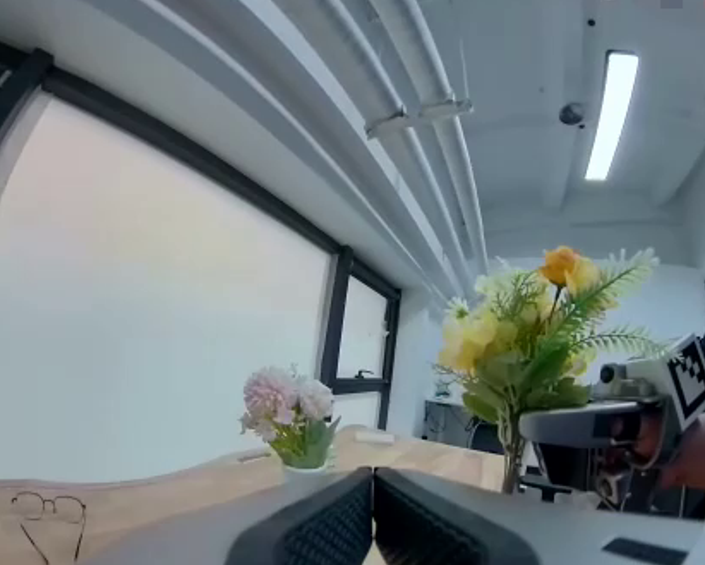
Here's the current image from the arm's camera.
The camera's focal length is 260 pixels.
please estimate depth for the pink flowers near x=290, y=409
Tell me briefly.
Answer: Looks like 24.3 centimetres.
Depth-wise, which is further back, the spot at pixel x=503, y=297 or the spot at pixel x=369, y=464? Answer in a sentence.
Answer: It's the spot at pixel x=369, y=464.
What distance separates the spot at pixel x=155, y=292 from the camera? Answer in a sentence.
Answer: The camera is 79.8 centimetres from the spot at pixel x=155, y=292.
